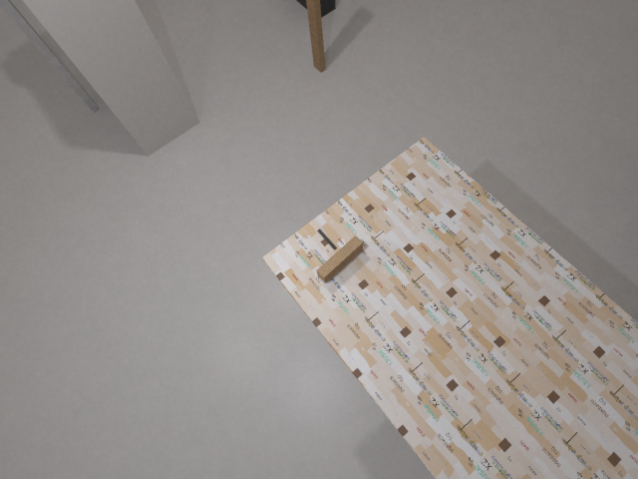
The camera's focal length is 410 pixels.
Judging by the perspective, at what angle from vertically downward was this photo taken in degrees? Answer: 23
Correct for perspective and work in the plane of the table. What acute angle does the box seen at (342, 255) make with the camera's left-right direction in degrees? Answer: 42
